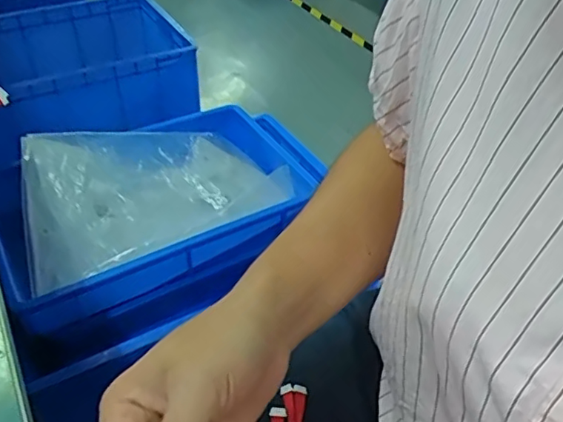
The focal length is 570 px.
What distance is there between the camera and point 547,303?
214 millimetres

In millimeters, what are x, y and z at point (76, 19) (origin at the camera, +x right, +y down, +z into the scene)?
(-495, -464, 1401)

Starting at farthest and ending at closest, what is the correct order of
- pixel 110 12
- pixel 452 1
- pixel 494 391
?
pixel 110 12, pixel 452 1, pixel 494 391

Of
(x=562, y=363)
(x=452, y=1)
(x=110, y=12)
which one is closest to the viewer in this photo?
(x=562, y=363)

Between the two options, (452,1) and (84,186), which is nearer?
(452,1)

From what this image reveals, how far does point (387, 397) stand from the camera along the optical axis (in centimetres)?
41.5

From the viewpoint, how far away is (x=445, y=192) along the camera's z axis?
253 millimetres

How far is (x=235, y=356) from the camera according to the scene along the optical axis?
0.931 ft

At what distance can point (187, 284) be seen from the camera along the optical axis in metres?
0.79

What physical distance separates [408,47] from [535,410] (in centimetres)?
21.4

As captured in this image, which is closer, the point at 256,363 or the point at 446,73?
the point at 446,73

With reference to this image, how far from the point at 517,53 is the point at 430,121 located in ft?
0.18

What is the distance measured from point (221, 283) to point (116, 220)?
17.0 centimetres

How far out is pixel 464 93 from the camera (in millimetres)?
249

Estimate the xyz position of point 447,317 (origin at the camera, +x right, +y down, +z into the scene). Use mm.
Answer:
(74, 48, 251)

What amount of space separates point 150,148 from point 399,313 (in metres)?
0.67

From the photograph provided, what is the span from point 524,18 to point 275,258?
19.5 cm

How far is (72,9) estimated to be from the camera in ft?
4.79

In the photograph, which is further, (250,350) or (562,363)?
(250,350)

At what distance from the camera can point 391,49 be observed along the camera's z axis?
0.36 metres

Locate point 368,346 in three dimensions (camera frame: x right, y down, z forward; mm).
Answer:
(72, 112, 466)

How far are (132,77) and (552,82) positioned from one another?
1116 millimetres

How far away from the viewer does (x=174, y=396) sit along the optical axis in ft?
0.86
